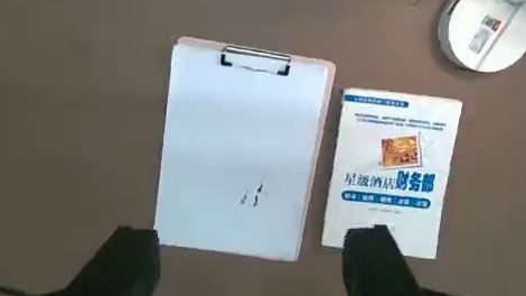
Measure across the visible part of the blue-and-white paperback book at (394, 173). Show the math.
Physical size ≈ 16.8 cm
Opposite edges: (334, 164), (447, 181)
Size in pixels = √((447 - 334)² + (181 - 164)²) = 114 px
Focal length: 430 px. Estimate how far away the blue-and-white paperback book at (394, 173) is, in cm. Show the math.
Depth = focal length × physical size / size in pixels = 430 × 16.8 / 114 = 63.4 cm
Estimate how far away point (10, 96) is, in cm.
60.6
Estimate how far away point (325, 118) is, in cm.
62.1
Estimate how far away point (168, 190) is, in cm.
63.3
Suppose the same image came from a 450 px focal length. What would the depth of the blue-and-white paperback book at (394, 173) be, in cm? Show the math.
Depth = focal length × physical size / size in pixels = 450 × 16.8 / 114 = 66.3 cm
